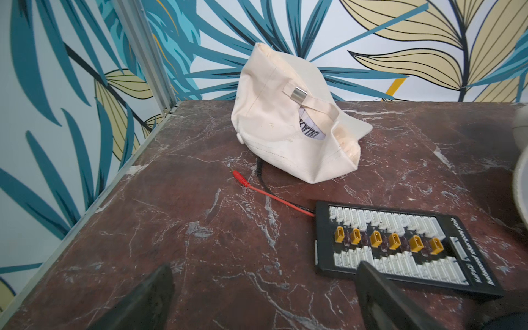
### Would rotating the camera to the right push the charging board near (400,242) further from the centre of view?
No.

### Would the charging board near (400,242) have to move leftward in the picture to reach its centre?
Yes.

